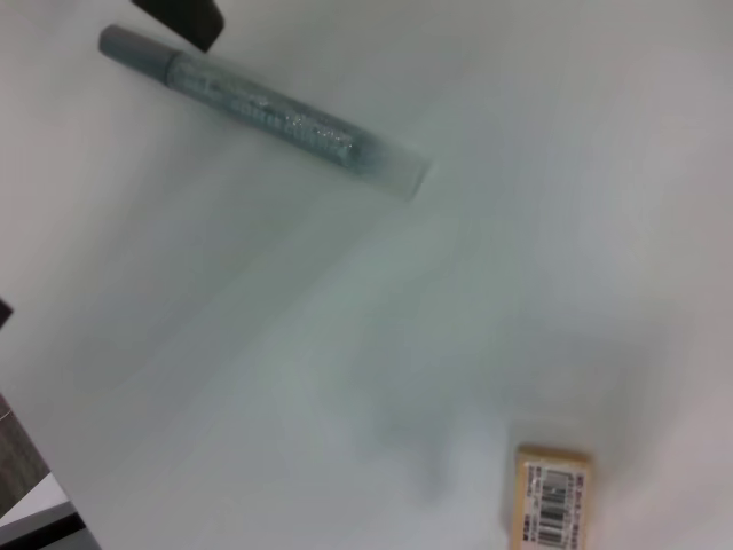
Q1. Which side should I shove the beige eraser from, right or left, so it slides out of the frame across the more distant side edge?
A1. right

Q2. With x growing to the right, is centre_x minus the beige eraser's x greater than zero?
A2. no

